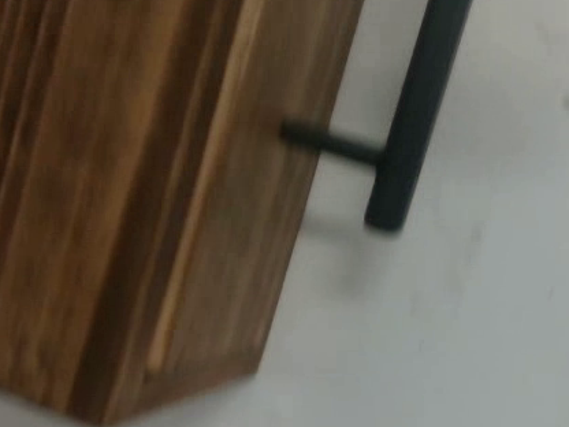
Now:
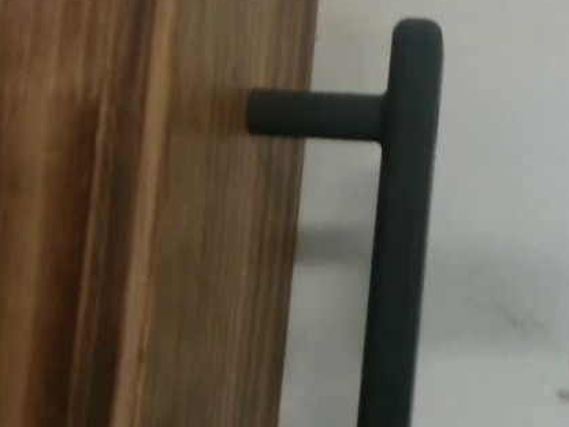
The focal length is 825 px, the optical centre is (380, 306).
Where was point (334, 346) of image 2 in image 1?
[394, 39]
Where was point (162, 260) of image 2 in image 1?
out of view
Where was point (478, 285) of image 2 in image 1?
[521, 8]
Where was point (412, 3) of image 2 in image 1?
out of view
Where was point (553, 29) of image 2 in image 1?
out of view
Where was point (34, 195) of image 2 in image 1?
out of view
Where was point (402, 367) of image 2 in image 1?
[456, 18]
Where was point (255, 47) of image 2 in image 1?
out of view
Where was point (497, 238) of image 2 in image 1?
out of view
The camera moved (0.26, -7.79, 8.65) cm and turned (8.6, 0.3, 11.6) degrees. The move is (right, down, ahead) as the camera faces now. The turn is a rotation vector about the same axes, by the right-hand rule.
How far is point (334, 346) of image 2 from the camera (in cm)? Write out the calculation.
Same point in image 1: (394, 39)
Lens distortion: small
Without the rotation = (394, 39) rotated by (-8.6, -0.3, -11.6) degrees = (349, 173)
Parallax in y = 173 - 346 = -173 px
Pixels from centre = 173 - 306 = -133 px
Depth = (focal length · move down - pixels from centre · move ahead) / parallax = (825 · (-7.79) - (-133) · 8.65) / (-173) = (-6426.75 - (-1150.45)) / (-173) = -5276.3 / (-173) = 30.5 cm
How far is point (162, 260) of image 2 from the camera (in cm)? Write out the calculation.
Same point in image 1: out of view, so can't triangulate
Estimated depth ≈ 19.9 cm
